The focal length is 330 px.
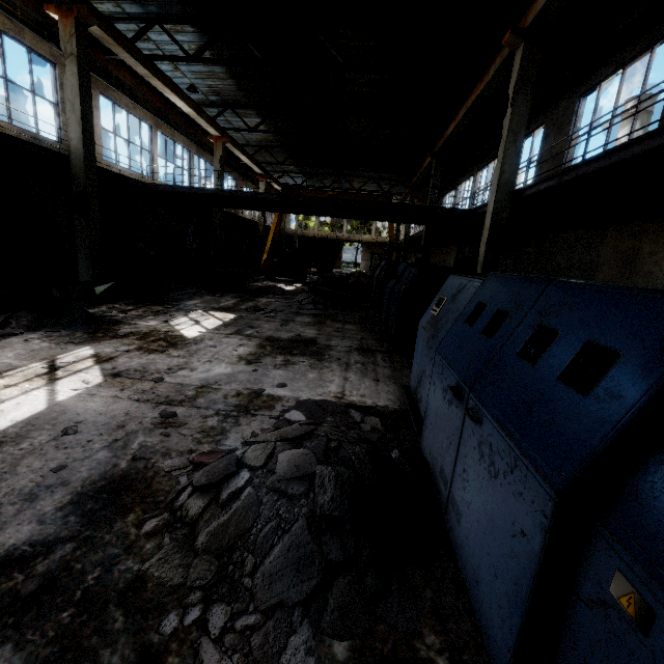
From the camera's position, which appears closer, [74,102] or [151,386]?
[151,386]

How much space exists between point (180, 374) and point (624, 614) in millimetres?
4892

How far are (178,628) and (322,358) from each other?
4618mm

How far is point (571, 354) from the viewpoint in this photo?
160 cm

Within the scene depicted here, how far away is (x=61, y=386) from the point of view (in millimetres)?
4086

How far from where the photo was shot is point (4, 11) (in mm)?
10008

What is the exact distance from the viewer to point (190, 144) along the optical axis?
69.6 ft

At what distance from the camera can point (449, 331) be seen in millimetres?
3211

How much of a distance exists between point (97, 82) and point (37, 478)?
17.6 m

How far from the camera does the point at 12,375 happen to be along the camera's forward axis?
14.0 feet

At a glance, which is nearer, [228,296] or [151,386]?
[151,386]

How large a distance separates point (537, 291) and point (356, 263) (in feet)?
210

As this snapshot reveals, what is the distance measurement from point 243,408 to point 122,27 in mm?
16668

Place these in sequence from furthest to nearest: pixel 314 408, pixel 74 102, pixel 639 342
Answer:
pixel 74 102 → pixel 314 408 → pixel 639 342

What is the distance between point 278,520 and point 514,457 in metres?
1.40

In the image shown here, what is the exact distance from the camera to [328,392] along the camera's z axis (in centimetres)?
463

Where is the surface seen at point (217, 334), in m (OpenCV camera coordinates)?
(-2.45, 0.06, 7.09)

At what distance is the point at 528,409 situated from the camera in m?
1.67

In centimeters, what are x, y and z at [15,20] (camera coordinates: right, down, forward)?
(-986, -970, 1033)

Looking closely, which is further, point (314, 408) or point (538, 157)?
point (538, 157)

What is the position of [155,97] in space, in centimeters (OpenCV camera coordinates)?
(-924, -1228, 1734)

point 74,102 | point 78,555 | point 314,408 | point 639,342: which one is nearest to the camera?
point 639,342

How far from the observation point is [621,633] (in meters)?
1.05
